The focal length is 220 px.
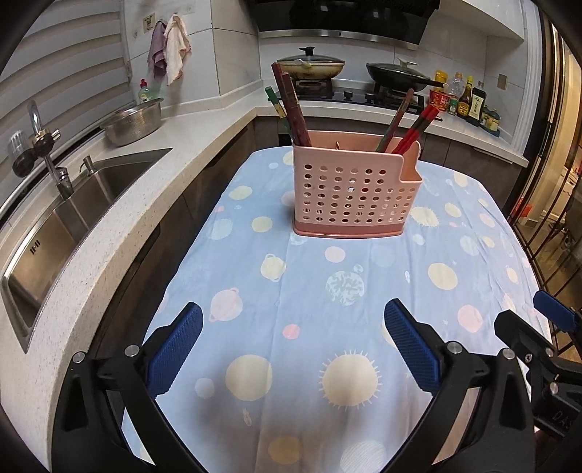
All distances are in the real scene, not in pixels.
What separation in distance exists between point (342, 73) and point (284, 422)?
4.765 feet

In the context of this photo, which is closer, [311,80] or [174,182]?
[174,182]

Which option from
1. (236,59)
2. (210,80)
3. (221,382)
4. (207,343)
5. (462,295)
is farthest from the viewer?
(236,59)

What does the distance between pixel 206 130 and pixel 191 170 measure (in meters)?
0.219

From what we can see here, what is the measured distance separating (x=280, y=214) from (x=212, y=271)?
149mm

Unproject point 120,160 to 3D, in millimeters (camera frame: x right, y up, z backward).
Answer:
(-532, 235, -516)

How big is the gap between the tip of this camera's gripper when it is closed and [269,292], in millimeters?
152

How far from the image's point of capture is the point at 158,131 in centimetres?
64.2

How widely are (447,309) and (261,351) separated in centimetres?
25.2

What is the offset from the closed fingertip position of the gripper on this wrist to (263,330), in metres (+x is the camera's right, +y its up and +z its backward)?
(-0.032, -0.074, -0.110)

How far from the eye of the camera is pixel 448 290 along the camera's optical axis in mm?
262

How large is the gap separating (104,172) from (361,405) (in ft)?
2.820

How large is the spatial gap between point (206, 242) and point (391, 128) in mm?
323

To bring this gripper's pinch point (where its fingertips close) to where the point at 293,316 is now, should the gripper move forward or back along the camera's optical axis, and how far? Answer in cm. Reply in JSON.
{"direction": "forward", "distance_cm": 12.2}

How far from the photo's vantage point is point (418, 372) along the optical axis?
0.210 ft

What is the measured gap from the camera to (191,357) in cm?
21.3

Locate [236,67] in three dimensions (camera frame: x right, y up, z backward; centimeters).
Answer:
(-24.8, 76.6, -78.5)

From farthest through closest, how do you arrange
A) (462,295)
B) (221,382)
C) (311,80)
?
(311,80) → (462,295) → (221,382)

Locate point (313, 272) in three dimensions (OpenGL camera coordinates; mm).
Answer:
(29, -48, -296)

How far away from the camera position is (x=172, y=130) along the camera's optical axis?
618 mm

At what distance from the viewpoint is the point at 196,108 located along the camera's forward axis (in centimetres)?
75.2

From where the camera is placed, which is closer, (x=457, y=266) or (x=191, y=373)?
(x=191, y=373)

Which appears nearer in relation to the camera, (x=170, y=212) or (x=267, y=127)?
(x=170, y=212)

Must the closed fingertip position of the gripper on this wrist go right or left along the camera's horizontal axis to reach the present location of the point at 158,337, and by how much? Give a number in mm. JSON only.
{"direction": "left", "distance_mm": 51}

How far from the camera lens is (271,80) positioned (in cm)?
111.6

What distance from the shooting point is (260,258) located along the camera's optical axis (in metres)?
0.313

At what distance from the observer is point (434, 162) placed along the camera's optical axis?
0.768 meters
